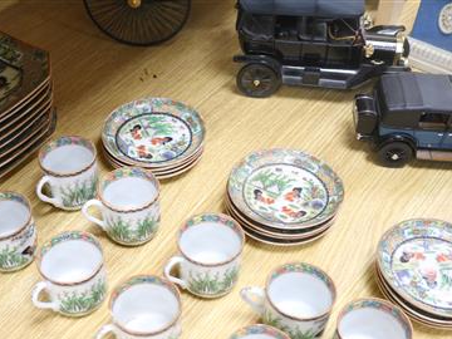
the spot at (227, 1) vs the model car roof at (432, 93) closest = the model car roof at (432, 93)
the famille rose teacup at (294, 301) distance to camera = 83.9 centimetres
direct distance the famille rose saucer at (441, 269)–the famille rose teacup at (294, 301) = 13.4 centimetres
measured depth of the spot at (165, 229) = 91.0 centimetres
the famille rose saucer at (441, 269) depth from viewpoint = 86.5 centimetres
